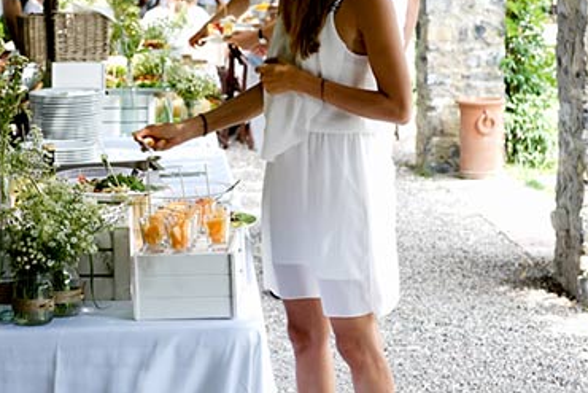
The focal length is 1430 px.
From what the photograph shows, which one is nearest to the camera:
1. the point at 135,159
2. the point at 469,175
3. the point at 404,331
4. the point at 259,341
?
the point at 259,341

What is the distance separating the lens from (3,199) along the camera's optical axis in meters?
3.34

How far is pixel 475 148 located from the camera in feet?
33.6

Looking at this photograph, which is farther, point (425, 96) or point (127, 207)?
point (425, 96)

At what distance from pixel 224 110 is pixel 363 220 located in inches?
20.1

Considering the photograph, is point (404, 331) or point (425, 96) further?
point (425, 96)

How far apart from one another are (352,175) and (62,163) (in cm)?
136

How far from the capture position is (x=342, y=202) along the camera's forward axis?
3.65 metres

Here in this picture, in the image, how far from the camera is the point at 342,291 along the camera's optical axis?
12.1ft

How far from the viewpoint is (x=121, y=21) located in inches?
284

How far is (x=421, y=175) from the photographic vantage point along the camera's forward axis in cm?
1043

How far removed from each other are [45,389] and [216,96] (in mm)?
3333

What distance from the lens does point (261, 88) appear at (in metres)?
3.79

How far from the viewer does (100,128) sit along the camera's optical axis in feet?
17.1

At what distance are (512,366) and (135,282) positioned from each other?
2894mm

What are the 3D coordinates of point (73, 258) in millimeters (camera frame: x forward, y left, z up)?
(3172, 490, -139)

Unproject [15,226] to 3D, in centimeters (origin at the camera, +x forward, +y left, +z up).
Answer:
(322, 63, -7)

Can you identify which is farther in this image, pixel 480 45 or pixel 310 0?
pixel 480 45

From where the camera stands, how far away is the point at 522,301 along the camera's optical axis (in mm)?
6834

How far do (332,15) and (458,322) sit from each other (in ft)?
10.0

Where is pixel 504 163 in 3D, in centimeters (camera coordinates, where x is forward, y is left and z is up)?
(1093, -157, 25)

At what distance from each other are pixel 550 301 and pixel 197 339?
13.1 feet

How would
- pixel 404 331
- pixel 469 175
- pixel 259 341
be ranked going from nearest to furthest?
1. pixel 259 341
2. pixel 404 331
3. pixel 469 175
